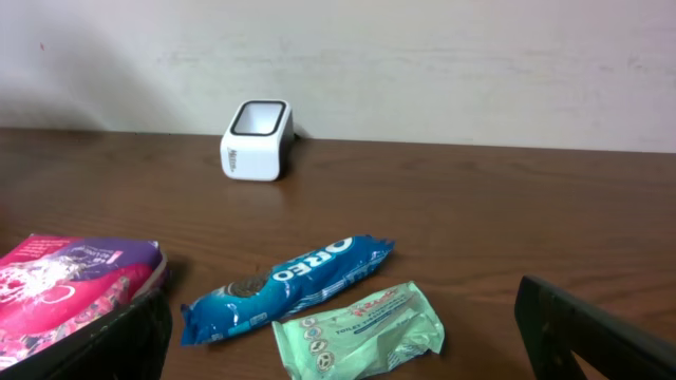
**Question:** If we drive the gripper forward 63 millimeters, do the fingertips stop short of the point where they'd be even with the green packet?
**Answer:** Yes.

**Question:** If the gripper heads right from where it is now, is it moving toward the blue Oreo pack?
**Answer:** No.

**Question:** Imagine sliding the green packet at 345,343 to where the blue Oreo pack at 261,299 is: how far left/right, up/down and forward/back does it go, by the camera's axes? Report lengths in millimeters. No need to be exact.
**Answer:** 66 millimeters to the left, 18 millimeters up, 39 millimeters forward.

